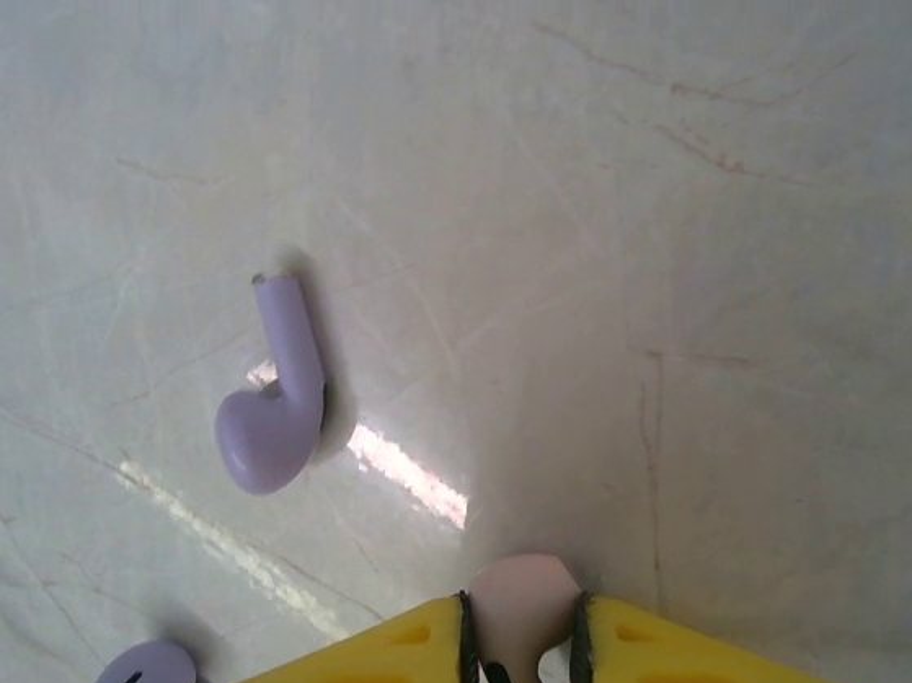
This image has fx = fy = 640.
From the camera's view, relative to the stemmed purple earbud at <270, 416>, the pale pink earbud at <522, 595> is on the right.
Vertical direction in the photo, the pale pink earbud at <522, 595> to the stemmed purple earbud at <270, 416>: up.
